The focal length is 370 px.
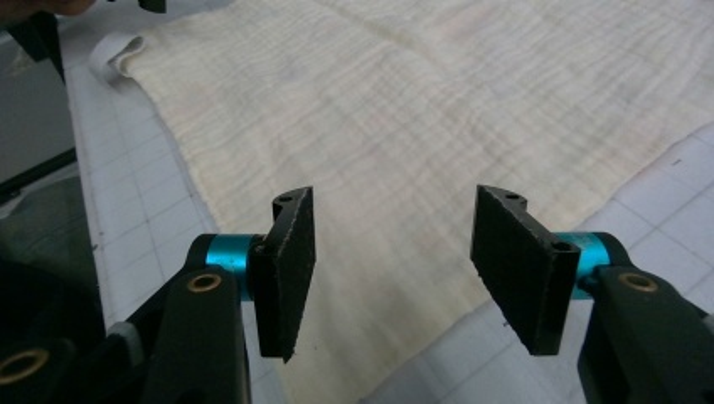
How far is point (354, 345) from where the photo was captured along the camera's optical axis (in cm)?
12.4

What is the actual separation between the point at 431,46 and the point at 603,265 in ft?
0.569

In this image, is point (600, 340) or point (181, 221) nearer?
point (600, 340)

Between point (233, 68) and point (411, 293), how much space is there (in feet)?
0.627

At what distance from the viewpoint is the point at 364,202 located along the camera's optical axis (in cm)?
15.7

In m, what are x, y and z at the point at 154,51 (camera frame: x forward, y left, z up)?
(0.268, 0.149, 0.112)

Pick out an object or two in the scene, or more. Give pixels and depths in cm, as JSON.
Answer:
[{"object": "cloth", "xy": [404, 110], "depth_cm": 18.5}]

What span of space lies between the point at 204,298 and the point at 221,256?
0.015 meters

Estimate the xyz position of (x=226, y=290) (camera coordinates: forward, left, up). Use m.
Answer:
(0.064, 0.023, -0.015)

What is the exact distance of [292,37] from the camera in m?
0.246

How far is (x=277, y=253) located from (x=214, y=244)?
0.017 m

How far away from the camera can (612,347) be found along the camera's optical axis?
0.061 meters

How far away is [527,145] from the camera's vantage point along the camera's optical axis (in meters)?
0.160

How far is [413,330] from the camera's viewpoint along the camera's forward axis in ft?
0.403

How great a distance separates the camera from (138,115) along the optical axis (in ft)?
0.750

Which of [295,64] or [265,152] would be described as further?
[295,64]

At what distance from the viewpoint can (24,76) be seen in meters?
1.716

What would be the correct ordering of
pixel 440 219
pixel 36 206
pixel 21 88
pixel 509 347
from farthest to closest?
pixel 21 88 > pixel 36 206 > pixel 440 219 > pixel 509 347
